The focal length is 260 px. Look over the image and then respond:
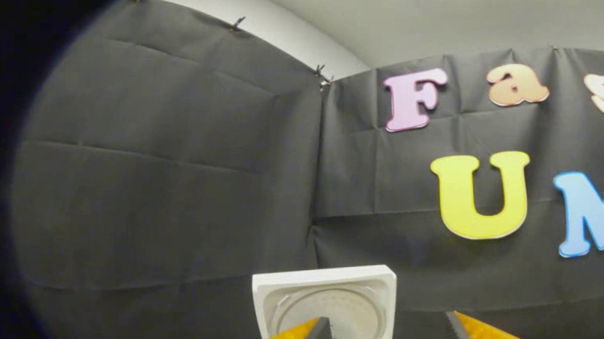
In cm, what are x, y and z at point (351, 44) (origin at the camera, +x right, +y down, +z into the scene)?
(52.3, -202.2, 315.5)

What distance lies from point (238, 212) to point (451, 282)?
0.791 metres

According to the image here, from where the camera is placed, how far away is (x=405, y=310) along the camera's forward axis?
2.277 feet

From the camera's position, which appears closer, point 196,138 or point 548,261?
point 548,261

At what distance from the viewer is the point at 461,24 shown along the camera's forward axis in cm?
202.0

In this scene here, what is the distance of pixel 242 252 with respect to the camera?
85.3 cm

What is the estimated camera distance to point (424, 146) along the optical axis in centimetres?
88.3

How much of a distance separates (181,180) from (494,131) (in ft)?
3.601

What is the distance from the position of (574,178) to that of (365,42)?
10.669 ft

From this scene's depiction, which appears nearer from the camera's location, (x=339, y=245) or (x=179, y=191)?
(x=179, y=191)

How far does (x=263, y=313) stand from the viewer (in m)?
0.343

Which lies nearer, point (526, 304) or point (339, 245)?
point (526, 304)

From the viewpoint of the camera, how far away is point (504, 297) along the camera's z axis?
19.33 inches

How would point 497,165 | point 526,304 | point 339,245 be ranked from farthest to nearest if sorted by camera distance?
point 339,245, point 497,165, point 526,304

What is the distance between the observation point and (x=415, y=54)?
288.2cm

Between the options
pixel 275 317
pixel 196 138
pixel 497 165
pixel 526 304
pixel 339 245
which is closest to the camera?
pixel 275 317

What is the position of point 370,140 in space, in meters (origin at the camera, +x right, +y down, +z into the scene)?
(0.292, -0.147, 1.073)

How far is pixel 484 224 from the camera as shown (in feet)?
2.040

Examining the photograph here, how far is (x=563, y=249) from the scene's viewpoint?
0.408m

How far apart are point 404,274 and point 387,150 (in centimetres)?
56.4

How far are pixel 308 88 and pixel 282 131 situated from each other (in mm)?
423

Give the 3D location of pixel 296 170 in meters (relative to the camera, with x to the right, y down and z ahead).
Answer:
(-0.027, 0.005, 1.130)

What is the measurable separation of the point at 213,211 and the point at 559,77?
1.446m
